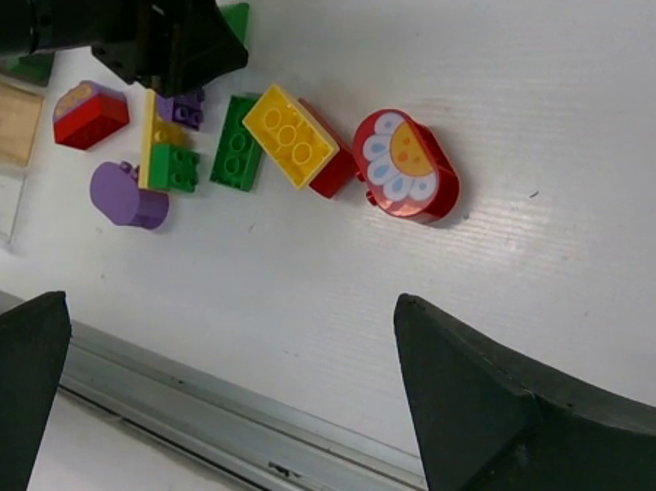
Q1. Tell me how far it is between the green brick seen at (172, 165) and the purple brick seen at (127, 204).
A1. 4.9 cm.

Q2. I'd like to know the width of the green brick seen at (172, 165).
A2. 3.4 cm.

Q3. Please work out how wide the yellow brick seen at (289, 134) is.
A3. 3.5 cm.

